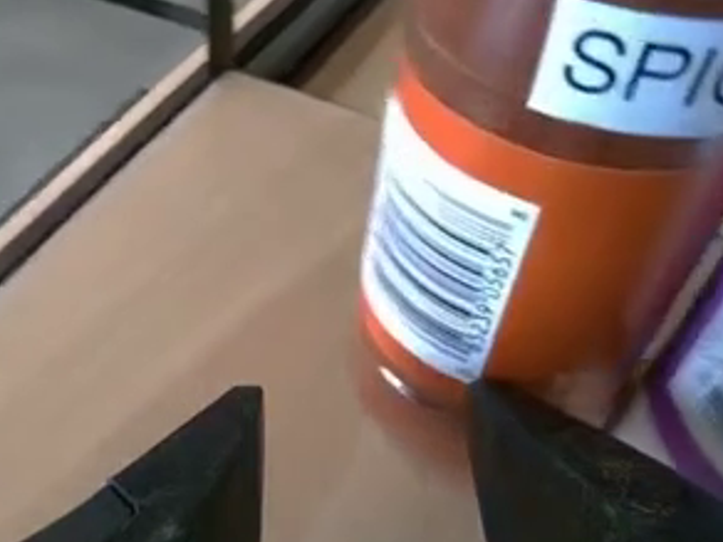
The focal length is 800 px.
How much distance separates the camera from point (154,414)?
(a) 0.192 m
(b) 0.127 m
b
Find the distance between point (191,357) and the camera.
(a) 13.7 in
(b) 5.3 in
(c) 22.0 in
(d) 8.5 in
b
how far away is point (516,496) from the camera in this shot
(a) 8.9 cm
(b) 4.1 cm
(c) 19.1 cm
a
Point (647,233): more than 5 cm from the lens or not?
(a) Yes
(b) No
a
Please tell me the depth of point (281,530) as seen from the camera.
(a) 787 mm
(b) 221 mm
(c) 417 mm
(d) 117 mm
d
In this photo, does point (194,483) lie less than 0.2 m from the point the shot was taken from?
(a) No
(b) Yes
b
